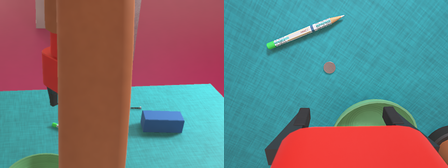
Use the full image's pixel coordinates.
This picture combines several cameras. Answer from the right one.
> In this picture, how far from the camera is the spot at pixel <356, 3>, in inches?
That's 8.4 inches.
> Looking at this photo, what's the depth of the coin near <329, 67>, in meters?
About 0.244 meters.
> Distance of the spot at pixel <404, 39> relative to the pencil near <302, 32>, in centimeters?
Estimated: 15.0 centimeters.
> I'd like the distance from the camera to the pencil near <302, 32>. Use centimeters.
Its depth is about 21.8 centimeters.
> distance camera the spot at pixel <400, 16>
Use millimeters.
Close to 222 millimeters.
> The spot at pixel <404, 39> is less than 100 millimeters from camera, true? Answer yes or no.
no
